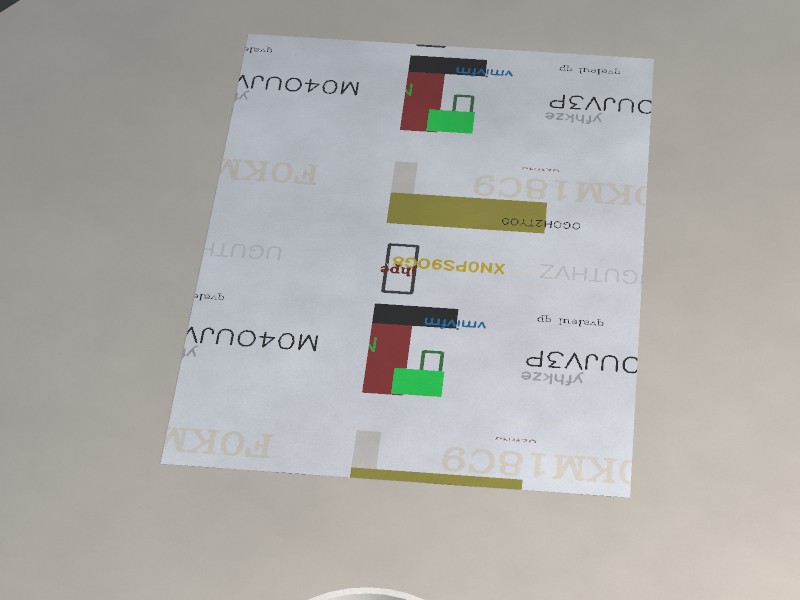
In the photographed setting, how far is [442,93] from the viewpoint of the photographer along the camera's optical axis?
1475 millimetres

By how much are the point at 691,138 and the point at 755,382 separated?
0.547ft

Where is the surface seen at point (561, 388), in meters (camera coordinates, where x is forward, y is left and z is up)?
(1.333, -0.074, -0.041)

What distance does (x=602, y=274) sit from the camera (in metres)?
1.385

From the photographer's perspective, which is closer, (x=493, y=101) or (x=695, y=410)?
(x=695, y=410)

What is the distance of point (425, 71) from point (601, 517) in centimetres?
30.7

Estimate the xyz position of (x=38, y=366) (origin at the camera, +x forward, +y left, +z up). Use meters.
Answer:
(1.344, 0.167, -0.031)

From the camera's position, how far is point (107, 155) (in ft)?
4.737

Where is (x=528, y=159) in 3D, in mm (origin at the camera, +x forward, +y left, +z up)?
(1441, -64, 70)

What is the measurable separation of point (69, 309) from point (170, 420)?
87mm

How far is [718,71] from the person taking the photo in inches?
58.55

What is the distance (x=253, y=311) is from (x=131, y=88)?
17.2 cm

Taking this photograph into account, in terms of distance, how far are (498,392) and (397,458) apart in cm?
6.1

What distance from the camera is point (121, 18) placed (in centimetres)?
151.7

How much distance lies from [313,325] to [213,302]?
0.050 metres

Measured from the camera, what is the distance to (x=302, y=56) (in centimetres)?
149.6

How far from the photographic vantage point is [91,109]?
1468 millimetres

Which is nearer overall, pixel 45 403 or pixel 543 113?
pixel 45 403

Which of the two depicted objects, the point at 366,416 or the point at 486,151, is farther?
the point at 486,151

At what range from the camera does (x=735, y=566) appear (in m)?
1.260

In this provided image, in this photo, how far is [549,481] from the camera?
1.294m
